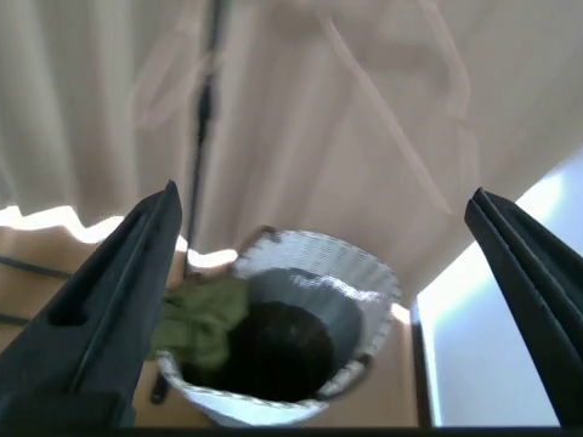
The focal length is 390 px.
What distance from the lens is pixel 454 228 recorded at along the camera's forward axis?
1.085 m

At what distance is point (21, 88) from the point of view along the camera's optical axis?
2.848ft

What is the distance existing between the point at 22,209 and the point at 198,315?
799 mm

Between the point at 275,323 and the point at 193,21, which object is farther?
the point at 275,323

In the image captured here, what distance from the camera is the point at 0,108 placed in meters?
0.895

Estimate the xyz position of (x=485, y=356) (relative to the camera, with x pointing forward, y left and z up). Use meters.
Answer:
(0.948, -0.476, -0.339)

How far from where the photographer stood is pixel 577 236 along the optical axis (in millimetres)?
811

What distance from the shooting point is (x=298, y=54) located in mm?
814

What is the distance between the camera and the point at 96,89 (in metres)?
0.867

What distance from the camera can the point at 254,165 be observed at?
3.479ft

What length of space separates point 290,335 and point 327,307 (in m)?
0.146

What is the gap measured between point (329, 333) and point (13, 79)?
953mm

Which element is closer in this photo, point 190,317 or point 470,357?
point 190,317

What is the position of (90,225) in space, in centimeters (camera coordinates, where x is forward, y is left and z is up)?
(119.5, 61.1, -2.1)

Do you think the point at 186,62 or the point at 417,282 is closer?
the point at 186,62

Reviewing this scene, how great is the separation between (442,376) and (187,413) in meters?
0.683

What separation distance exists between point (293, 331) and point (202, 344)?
0.424 meters

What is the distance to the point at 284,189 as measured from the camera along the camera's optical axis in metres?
0.912

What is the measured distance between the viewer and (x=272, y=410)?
0.669 m

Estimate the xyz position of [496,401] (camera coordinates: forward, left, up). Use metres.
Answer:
(0.885, -0.471, -0.421)

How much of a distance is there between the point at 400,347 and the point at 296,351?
0.361m
